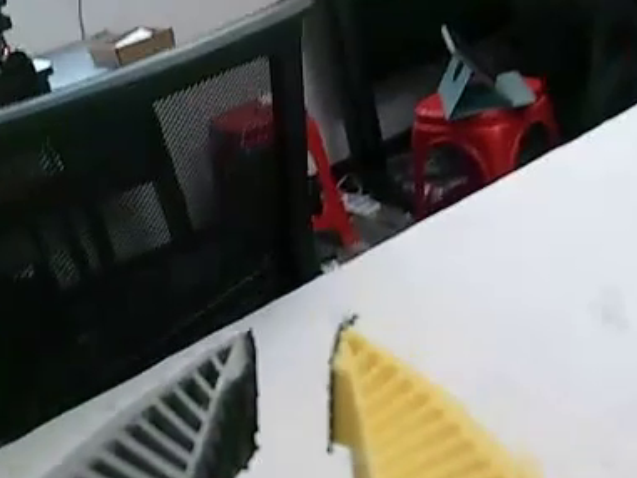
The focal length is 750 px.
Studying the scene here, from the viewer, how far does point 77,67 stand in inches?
59.89

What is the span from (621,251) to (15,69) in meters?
0.871

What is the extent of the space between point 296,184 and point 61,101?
23.6cm

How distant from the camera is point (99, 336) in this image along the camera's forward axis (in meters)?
0.613

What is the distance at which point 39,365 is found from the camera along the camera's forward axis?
59.8 cm

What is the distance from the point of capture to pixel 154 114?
0.533m

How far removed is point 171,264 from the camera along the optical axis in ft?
2.037

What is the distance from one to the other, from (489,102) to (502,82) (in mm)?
59

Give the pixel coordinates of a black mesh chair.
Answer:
(20,258)

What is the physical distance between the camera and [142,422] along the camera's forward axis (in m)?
0.107

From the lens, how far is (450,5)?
7.348 feet

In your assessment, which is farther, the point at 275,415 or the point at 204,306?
the point at 204,306

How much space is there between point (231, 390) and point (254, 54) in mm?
474

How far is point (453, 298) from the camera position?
49.9 centimetres

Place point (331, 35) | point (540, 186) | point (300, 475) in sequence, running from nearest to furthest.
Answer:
point (300, 475), point (540, 186), point (331, 35)

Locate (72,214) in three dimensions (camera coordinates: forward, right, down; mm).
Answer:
(546, -179, -18)

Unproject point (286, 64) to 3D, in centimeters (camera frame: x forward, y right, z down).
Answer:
(58.4, -2.5, -13.6)

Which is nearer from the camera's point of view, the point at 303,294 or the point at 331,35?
the point at 303,294
